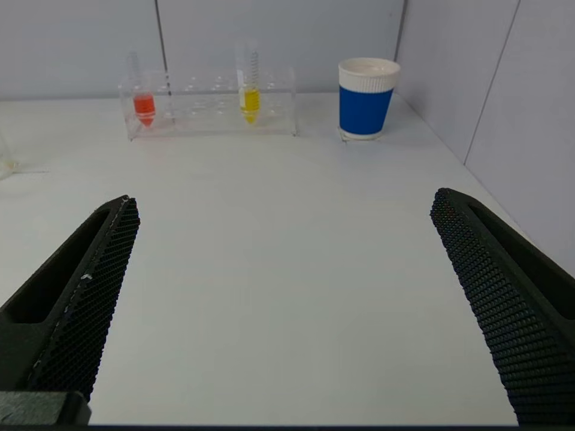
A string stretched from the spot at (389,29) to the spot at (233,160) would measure 38.0 cm.
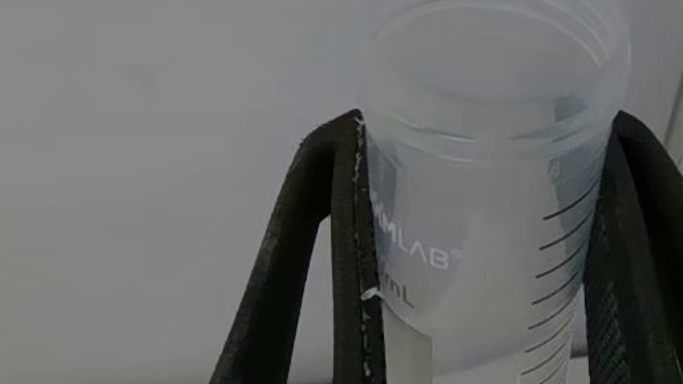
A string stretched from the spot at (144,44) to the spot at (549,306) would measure 21.1 cm.
